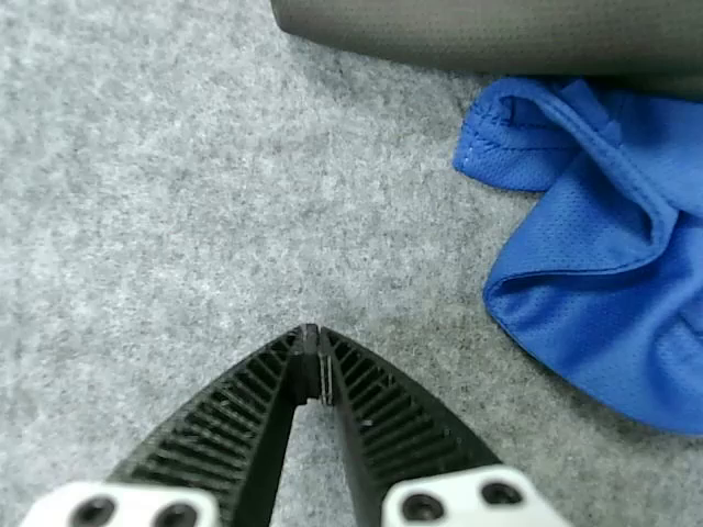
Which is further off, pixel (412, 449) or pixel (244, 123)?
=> pixel (244, 123)
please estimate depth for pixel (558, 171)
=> 13.5 centimetres
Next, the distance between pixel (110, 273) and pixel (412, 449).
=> 9.6 centimetres
